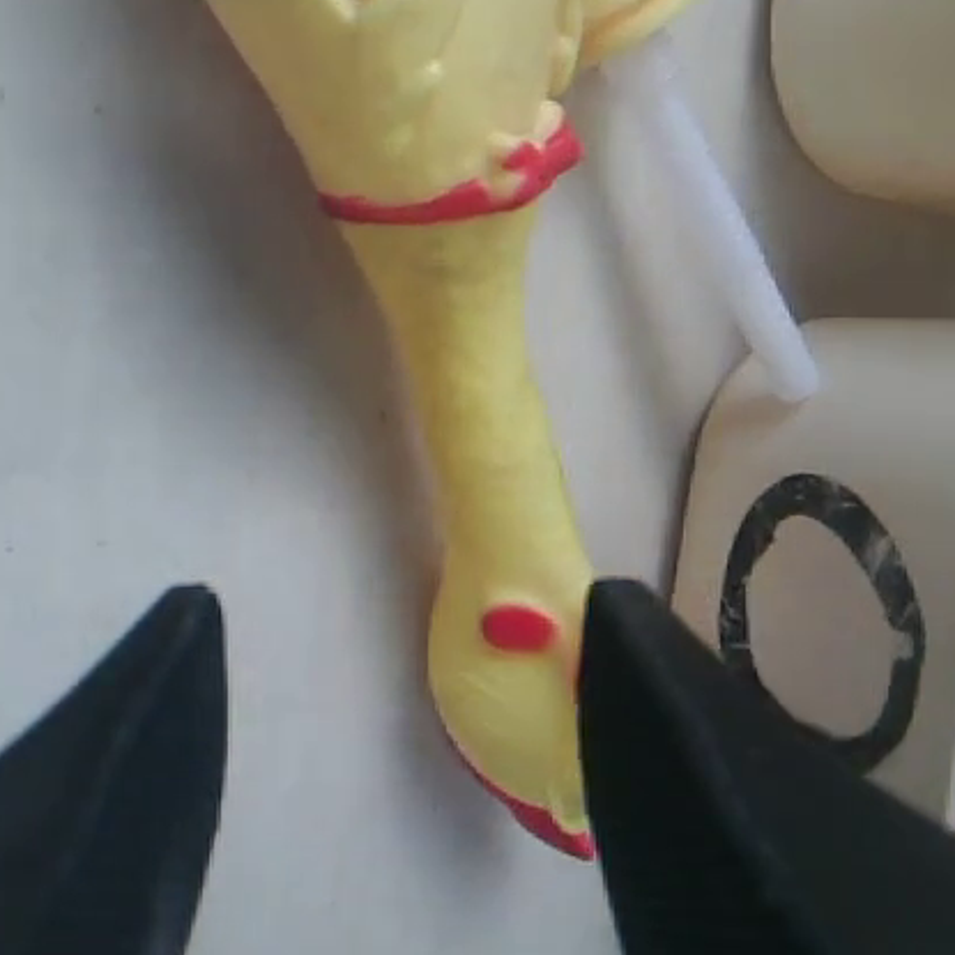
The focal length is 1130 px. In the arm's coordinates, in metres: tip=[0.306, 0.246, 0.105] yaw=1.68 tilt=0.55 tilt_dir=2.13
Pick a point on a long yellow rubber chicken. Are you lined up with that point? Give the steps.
Long yellow rubber chicken: pixel (413, 5)
Going straight down, the gripper lands at: (93, 448)
Gap right in the picture ≈ 0.034 m
Gap up in the picture ≈ 0.080 m
Picture right, in the arm's axes = (cos(yaw), sin(yaw)) = (cos(1.68), sin(1.68)) = (-0.109, 0.994)
Picture up, in the arm's axes = (-sin(yaw), cos(yaw)) = (-0.994, -0.109)
Move = gap right × picture right + gap up × picture up = 0.034 × (-0.109, 0.994) + 0.080 × (-0.994, -0.109) = (-0.083, 0.025) m
New position = tip + move = (0.306, 0.246) + (-0.083, 0.025) = (0.223, 0.271) m
Distance to move = √((-0.083)² + 0.025²) = 0.087 m
Lined up (within 0.02 m)? 0.087 ≥ 0.02, so no
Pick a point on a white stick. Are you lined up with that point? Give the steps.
White stick: pixel (643, 77)
Going straight down, the gripper lands at: (93, 448)
Gap right in the picture ≈ 0.123 m
Gap up in the picture ≈ 0.080 m
Picture right, in the arm's axes = (cos(yaw), sin(yaw)) = (cos(1.68), sin(1.68)) = (-0.109, 0.994)
Picture up, in the arm's axes = (-sin(yaw), cos(yaw)) = (-0.994, -0.109)
Move = gap right × picture right + gap up × picture up = 0.123 × (-0.109, 0.994) + 0.080 × (-0.994, -0.109) = (-0.093, 0.114) m
New position = tip + move = (0.306, 0.246) + (-0.093, 0.114) = (0.213, 0.360) m
Distance to move = √((-0.093)² + 0.114²) = 0.147 m
Lined up (within 0.02 m)? 0.147 ≥ 0.02, so no
